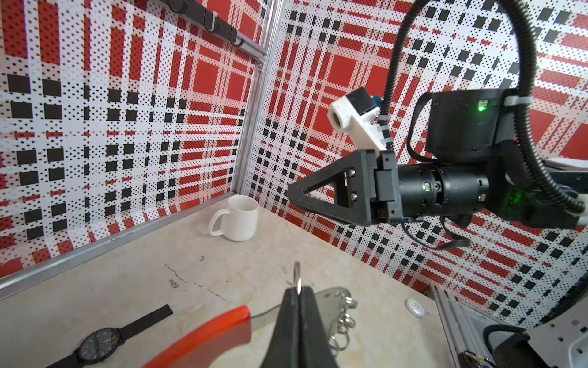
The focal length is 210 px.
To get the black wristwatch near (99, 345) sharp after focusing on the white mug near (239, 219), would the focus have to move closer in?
Yes.
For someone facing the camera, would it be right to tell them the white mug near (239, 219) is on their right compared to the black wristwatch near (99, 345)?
No.
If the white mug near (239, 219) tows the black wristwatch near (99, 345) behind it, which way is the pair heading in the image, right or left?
Right.
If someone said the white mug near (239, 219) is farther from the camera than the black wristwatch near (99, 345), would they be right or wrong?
Right.
